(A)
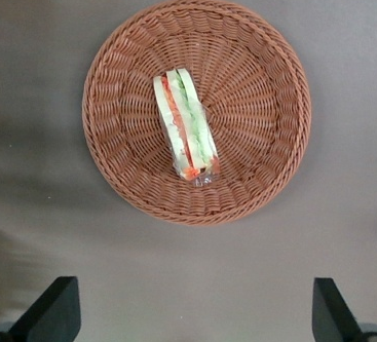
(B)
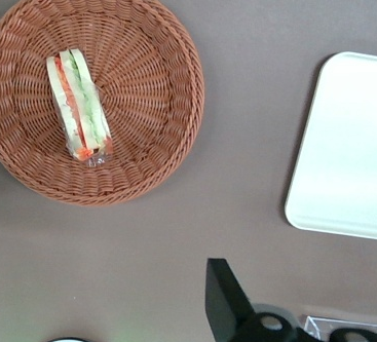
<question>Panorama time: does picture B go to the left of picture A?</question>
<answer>no</answer>
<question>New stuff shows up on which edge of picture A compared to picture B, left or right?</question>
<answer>left</answer>
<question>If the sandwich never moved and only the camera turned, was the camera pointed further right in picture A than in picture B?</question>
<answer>no</answer>
